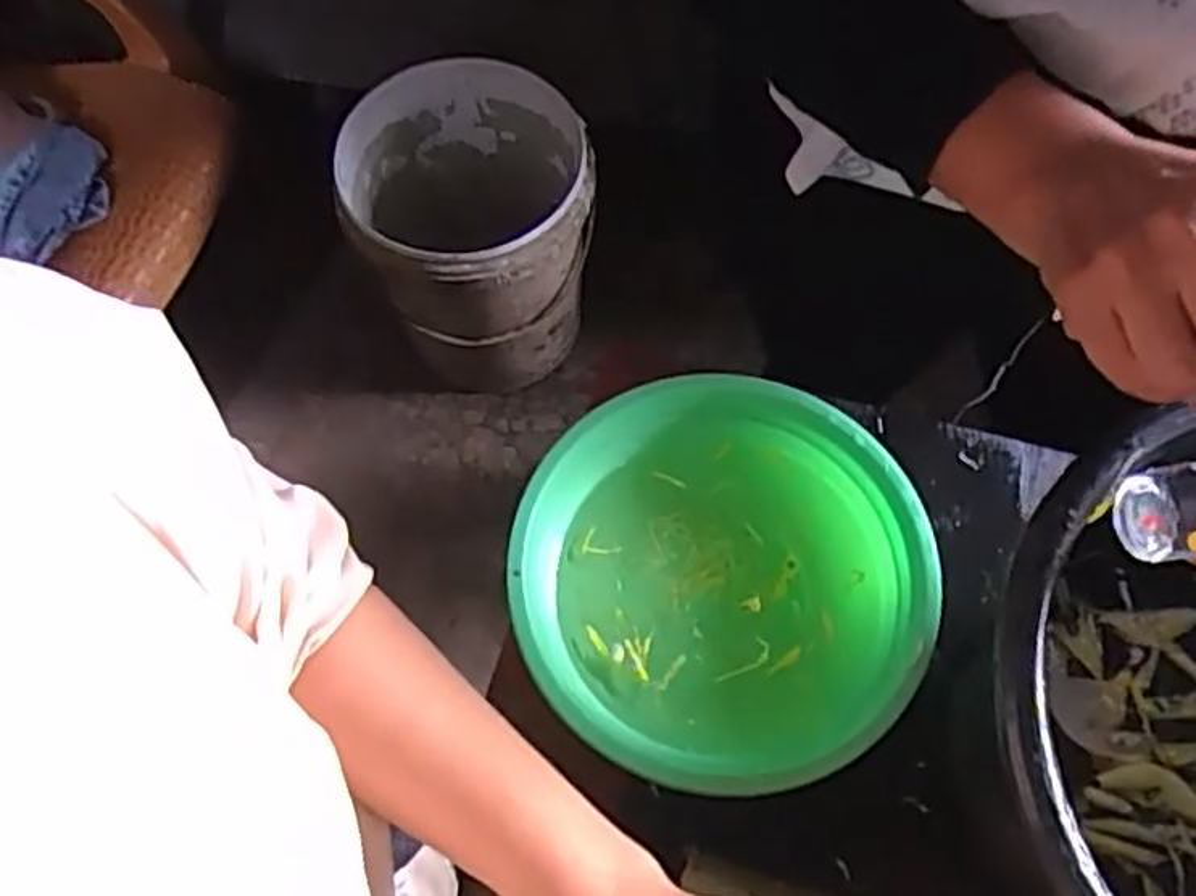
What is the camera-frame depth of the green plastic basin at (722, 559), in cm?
56.4
